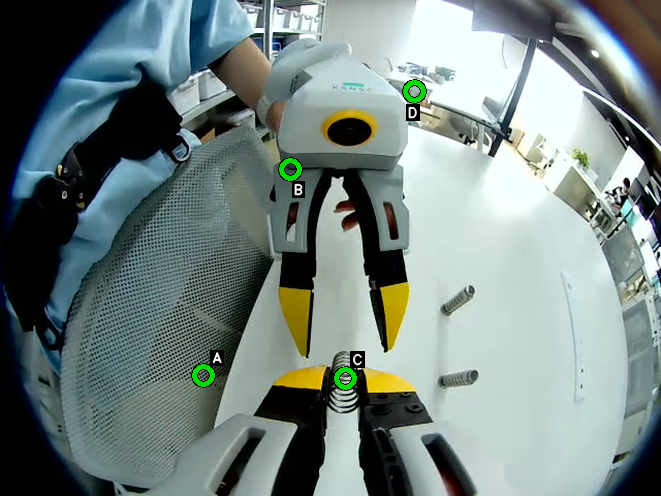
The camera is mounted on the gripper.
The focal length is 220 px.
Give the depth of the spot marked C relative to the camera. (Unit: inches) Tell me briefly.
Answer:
It's roughly 4.0 inches from the lens.
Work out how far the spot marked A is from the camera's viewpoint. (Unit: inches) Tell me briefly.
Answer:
It's roughly 7.6 inches from the lens.
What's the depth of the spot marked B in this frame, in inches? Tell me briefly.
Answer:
5.4 inches, roughly.
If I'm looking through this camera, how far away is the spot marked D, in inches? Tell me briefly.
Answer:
58.5 inches from the camera.
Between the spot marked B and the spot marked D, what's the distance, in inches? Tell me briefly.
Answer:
Just about 85.6 inches.
